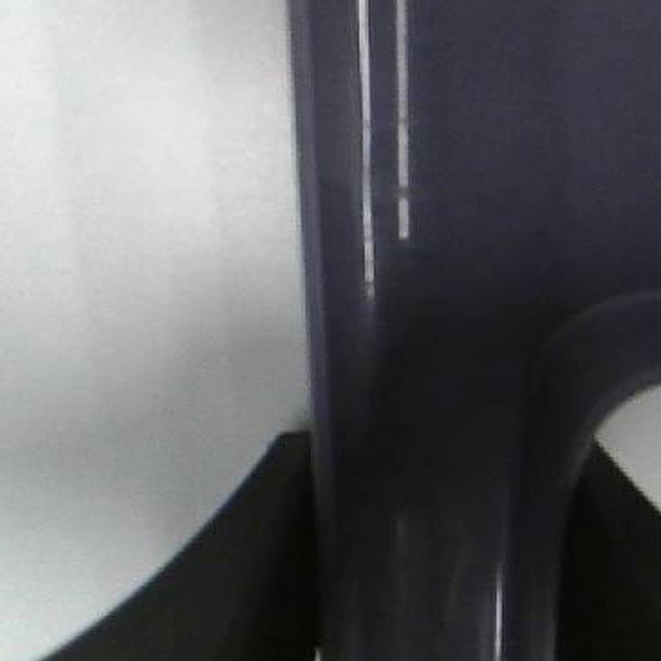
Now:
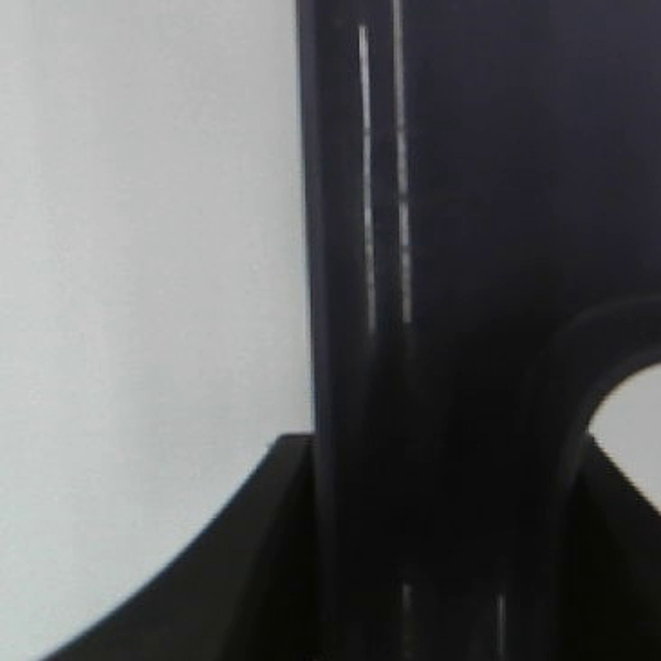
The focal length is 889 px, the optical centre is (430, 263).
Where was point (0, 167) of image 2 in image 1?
out of view
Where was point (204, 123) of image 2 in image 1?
out of view
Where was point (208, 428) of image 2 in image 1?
out of view
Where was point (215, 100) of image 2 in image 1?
out of view
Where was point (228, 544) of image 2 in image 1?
on the gripper
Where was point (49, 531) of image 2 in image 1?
out of view
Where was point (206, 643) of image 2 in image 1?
on the gripper
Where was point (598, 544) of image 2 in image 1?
on the gripper
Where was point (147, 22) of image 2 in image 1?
out of view
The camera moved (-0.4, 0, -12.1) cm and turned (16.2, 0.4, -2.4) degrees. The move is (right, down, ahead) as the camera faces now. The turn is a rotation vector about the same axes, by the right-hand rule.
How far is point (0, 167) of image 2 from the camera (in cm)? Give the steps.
Match in image 1: out of view, so can't triangulate
Depth by eye ≈ 23.0 cm
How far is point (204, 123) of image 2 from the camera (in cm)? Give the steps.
Match in image 1: out of view, so can't triangulate
Depth by eye ≈ 23.3 cm
